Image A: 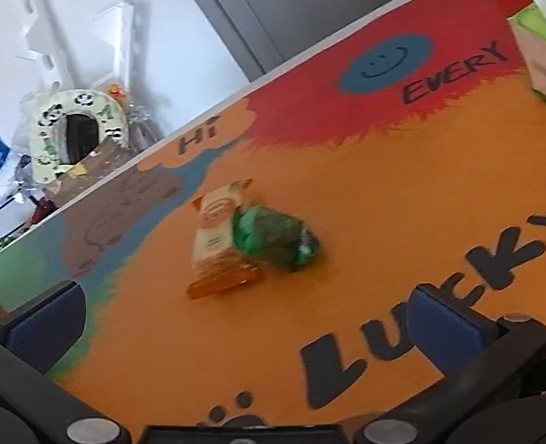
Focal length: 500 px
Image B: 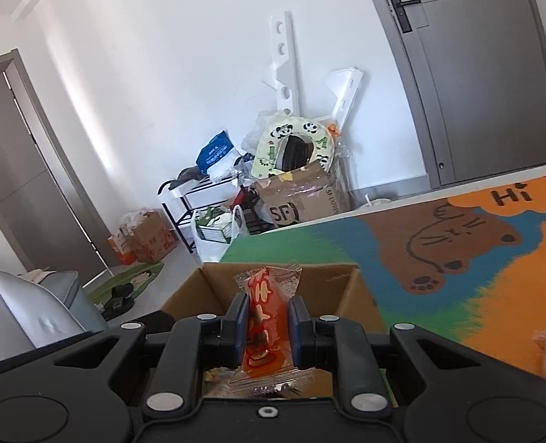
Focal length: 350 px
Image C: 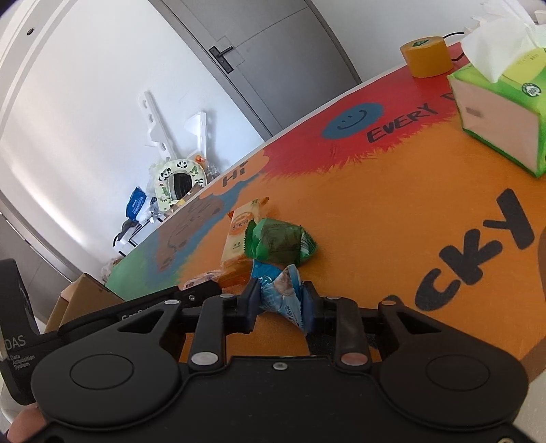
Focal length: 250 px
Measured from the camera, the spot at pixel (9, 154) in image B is 201cm away.
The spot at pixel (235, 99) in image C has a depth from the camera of 159cm.
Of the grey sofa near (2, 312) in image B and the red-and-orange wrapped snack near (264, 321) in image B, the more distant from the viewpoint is the grey sofa.
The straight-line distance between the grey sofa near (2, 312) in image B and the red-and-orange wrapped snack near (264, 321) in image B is 81cm.
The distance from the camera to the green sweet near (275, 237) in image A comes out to 29cm.
